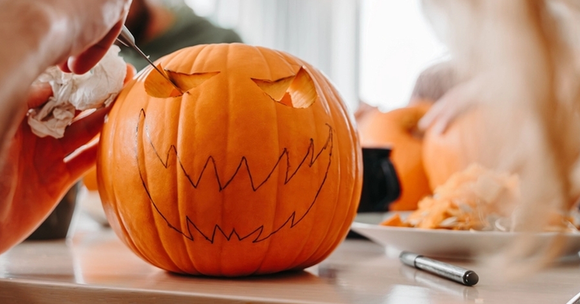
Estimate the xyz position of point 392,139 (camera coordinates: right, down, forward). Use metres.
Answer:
(0.22, -0.03, 1.32)

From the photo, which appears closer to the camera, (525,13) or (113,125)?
(525,13)

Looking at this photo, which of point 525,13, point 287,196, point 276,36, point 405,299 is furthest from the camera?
point 276,36

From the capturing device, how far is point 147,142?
0.65 m

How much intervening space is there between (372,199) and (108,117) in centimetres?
52

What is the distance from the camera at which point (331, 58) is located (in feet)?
18.4

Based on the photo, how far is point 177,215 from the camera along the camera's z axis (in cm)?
63

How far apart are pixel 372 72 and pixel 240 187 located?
5.05 m

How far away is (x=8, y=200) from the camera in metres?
0.71

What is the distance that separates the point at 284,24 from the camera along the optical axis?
4.96 meters

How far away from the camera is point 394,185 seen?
106cm

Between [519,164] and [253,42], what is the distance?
431 cm

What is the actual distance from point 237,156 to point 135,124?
0.40 ft

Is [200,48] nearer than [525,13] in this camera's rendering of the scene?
No

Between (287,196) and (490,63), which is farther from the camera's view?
(287,196)

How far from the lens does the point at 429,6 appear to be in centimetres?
55

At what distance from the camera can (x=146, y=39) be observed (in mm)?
2284

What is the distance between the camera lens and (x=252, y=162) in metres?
0.62

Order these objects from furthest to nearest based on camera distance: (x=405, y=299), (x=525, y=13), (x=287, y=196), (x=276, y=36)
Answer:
(x=276, y=36) → (x=287, y=196) → (x=405, y=299) → (x=525, y=13)

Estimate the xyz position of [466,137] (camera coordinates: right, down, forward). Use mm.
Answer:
(332, -28, 1170)

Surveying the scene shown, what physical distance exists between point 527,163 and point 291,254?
0.28 metres

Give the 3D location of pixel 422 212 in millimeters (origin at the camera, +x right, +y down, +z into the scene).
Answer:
(189, 86, 884)

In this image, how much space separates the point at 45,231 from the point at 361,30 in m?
4.95
